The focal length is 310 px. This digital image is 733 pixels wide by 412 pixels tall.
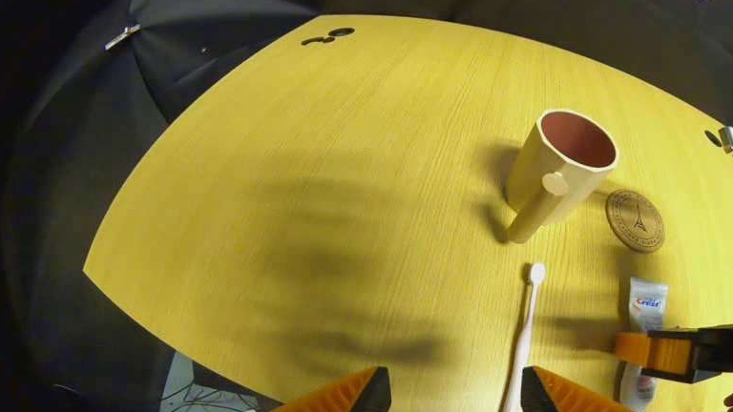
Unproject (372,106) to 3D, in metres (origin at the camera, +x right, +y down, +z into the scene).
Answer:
(0.001, -0.142, 0.371)

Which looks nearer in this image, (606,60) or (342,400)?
(342,400)

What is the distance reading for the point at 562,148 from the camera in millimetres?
251

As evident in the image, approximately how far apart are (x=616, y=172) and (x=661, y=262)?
0.147 meters

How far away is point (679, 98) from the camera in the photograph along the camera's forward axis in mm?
397

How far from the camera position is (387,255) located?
0.840ft

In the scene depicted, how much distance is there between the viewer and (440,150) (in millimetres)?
319

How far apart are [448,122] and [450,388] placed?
0.317 meters

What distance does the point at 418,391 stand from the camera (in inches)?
7.43

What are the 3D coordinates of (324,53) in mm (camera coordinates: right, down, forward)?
(-96, -298, 474)

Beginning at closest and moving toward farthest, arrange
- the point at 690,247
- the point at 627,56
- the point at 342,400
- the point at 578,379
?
the point at 342,400 < the point at 578,379 < the point at 690,247 < the point at 627,56

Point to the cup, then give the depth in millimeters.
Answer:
(563, 170), 190 millimeters

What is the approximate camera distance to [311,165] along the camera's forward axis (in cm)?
32.4

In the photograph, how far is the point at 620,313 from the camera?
19.3cm

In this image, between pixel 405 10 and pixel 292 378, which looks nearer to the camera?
pixel 292 378

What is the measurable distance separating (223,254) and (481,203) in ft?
0.846

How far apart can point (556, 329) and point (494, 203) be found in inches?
5.82

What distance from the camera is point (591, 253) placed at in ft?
0.764
